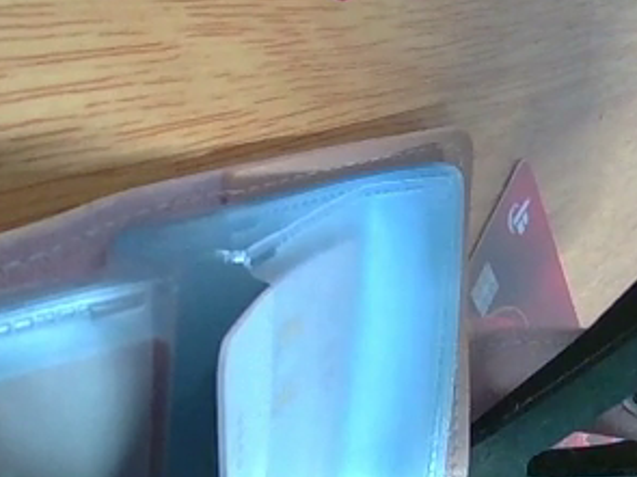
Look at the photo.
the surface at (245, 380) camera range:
10 cm.
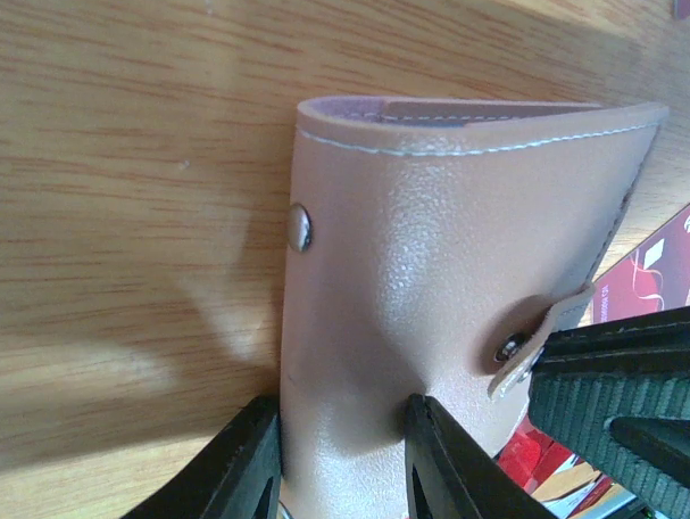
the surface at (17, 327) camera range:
6 cm.
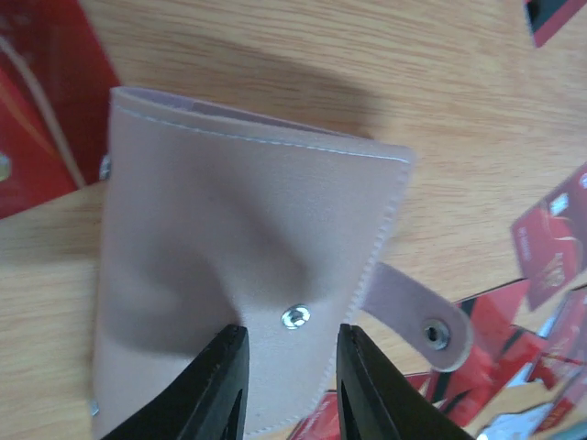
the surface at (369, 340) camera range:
8 cm.
